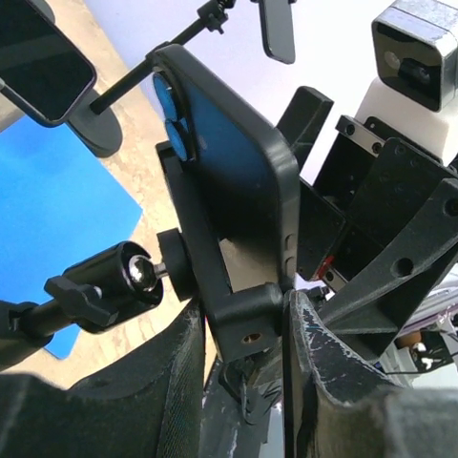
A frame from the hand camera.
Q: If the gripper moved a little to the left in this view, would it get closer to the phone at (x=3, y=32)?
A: yes
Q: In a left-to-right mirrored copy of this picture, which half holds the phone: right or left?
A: right
